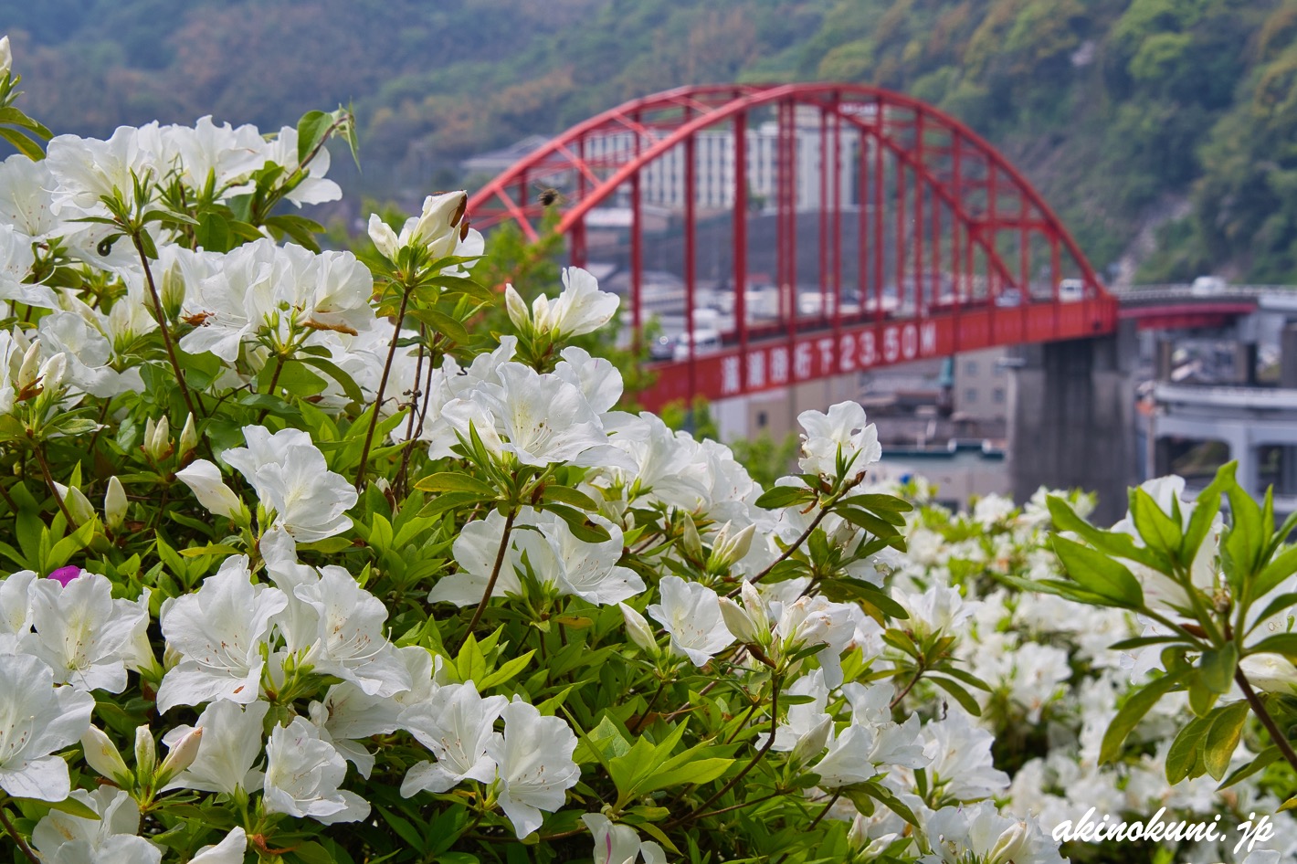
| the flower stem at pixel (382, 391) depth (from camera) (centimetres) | 122.3 |
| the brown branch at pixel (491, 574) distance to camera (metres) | 1.163 |
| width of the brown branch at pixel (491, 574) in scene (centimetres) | 0.5 |
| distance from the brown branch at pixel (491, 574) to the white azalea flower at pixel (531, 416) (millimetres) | 100 |
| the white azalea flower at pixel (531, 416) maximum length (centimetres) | 9.0 |
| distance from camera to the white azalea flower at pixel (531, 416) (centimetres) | 112.7 |
